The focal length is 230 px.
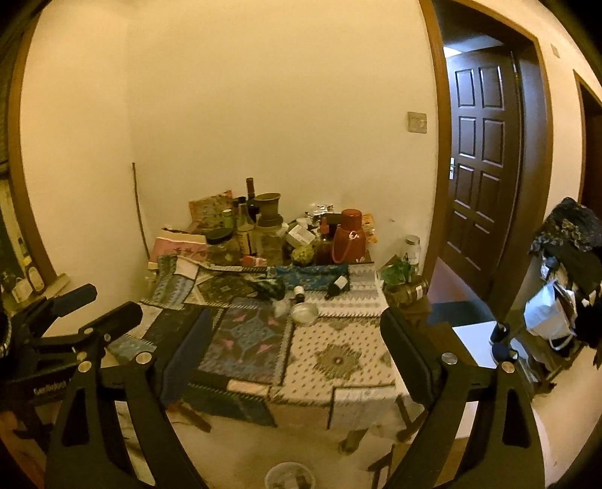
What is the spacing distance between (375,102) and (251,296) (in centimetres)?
86.5

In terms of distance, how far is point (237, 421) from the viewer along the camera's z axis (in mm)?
903

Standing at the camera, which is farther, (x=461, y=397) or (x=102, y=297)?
(x=102, y=297)

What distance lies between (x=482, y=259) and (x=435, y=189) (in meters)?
1.079

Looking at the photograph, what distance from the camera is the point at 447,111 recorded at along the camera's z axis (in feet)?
2.253

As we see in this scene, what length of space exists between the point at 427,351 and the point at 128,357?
0.675 meters

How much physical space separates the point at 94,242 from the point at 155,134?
622mm

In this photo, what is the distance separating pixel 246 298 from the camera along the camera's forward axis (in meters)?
0.670

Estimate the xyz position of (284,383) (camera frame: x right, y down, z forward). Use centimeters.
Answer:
(-2.0, 27.3, 41.4)

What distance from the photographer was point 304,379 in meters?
0.418

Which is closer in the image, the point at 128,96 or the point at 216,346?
the point at 216,346

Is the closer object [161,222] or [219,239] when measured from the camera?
[219,239]

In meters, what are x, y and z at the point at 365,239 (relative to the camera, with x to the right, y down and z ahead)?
(0.221, -0.028, 0.693)

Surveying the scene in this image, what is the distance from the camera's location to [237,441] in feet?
2.617

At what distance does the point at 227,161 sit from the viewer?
959 mm

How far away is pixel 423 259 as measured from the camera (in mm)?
1042

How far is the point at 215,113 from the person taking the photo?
0.857m

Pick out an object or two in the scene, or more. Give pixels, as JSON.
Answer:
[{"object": "bin", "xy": [289, 478]}]
